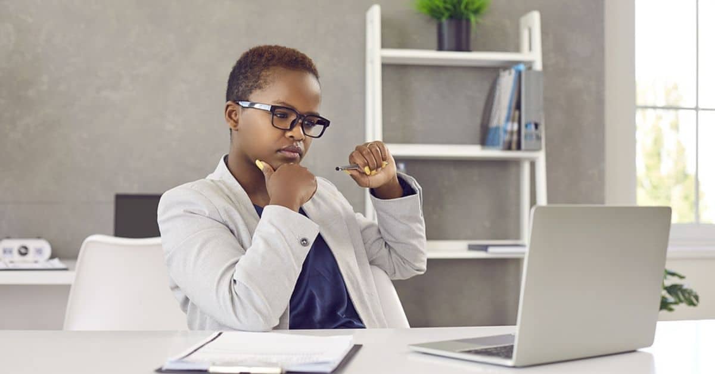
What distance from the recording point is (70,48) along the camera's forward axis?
319cm

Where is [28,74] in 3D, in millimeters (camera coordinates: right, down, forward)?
(-1322, -453, 3160)

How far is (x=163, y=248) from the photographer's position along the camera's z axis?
4.56ft

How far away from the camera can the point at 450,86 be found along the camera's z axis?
3467 mm

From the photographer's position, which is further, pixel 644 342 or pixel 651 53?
pixel 651 53

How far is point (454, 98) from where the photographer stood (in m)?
3.47

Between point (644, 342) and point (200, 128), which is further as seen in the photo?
point (200, 128)

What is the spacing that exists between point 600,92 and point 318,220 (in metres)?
2.38

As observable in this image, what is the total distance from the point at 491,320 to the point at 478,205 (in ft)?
1.69

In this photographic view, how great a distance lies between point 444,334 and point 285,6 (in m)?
2.38

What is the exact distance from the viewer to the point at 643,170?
3721 millimetres

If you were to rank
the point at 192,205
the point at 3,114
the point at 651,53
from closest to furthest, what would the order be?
the point at 192,205
the point at 3,114
the point at 651,53

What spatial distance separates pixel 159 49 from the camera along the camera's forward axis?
324cm

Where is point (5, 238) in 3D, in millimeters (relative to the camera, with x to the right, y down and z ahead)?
(-1397, 204, 3119)

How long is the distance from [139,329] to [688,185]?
2.90m

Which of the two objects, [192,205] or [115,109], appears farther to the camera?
[115,109]

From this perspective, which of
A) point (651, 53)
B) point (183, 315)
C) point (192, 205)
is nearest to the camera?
point (192, 205)

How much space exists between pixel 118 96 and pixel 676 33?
2.59 m

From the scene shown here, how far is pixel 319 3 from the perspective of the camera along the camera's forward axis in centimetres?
335

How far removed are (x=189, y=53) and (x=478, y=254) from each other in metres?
1.44

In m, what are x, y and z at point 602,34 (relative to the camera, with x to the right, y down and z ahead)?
(1.13, -0.70, 3.62)

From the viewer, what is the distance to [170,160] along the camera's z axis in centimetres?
324

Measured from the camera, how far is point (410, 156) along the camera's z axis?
3270 mm
